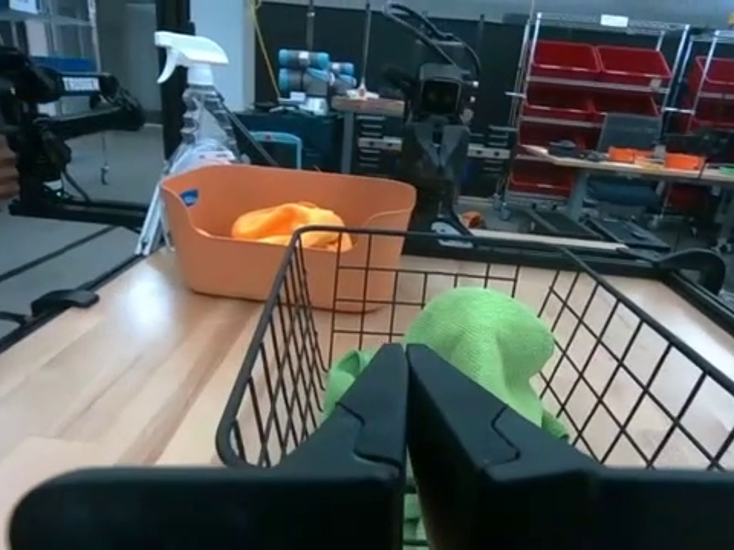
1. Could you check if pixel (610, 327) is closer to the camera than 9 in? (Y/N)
N
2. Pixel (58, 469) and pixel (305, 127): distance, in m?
about 2.393 m
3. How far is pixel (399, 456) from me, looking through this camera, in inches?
about 2.4 in
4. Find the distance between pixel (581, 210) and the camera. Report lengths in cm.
about 309.5 cm
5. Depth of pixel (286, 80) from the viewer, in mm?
about 2673 mm
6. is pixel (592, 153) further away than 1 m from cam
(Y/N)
Y
